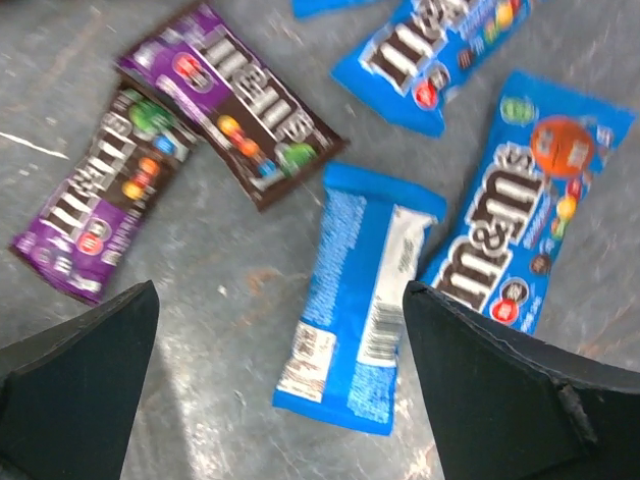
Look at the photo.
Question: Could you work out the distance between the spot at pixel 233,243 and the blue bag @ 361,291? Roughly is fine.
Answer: 0.08 m

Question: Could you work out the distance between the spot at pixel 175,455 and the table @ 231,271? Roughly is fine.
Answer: 0.11 m

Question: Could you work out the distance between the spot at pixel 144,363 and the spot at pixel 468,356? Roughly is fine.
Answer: 0.09 m

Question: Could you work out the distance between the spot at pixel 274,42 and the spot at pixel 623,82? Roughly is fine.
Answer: 0.19 m

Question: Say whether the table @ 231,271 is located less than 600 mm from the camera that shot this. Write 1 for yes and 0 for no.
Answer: 1

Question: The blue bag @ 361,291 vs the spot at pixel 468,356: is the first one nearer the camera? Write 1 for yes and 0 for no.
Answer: 0

